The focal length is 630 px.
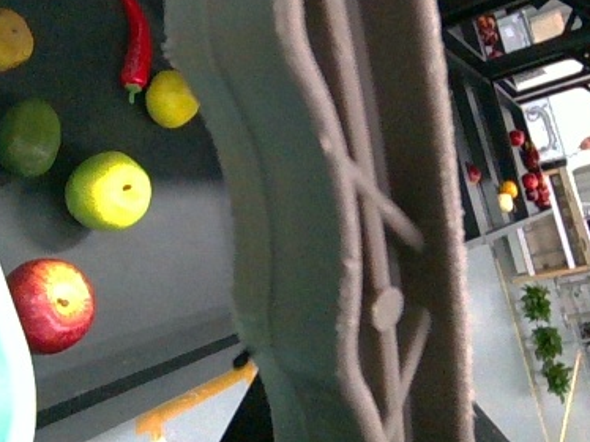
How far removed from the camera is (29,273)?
1.669ft

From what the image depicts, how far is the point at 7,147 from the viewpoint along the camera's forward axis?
1.778 ft

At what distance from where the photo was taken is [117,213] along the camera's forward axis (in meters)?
0.604

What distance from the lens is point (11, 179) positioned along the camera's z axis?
0.566 metres

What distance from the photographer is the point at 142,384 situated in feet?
2.006

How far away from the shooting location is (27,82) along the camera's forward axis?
604mm

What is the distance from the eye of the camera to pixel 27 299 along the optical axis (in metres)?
0.501

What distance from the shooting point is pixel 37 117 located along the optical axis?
0.550 m

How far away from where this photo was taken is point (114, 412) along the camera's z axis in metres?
0.574
